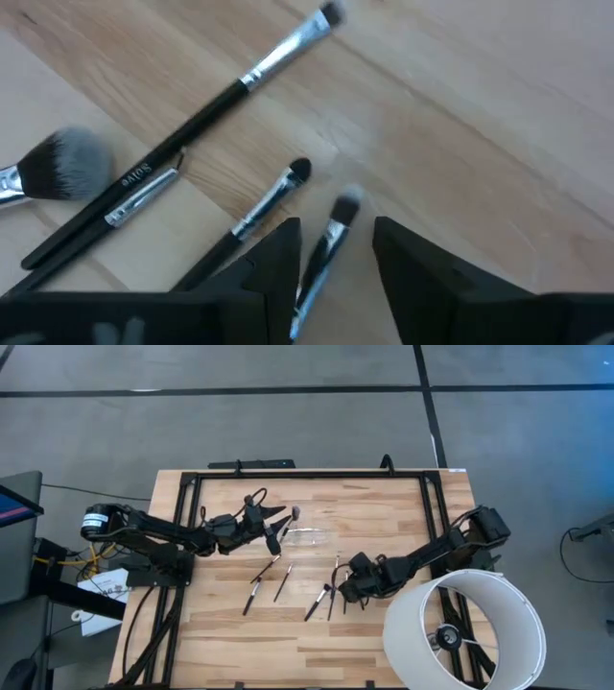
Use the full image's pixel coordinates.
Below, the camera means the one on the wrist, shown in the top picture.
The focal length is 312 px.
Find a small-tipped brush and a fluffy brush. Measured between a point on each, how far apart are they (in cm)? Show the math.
Small-tipped brush: at (325, 238), depth ≈ 9.9 cm
Fluffy brush: at (68, 164), depth ≈ 10.2 cm
Gap in the image plane ≈ 8.8 cm
Depth gap = 10.2 - 9.9 = 0.3 cm
Distance = √(gap in the image plane² + depth gap²) = √(8.8² + 0.3²) = 8.8 cm
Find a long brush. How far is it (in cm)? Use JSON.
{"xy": [239, 86], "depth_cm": 10.6}
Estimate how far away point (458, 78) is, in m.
0.10
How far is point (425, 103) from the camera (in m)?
0.10
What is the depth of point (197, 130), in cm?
10.5
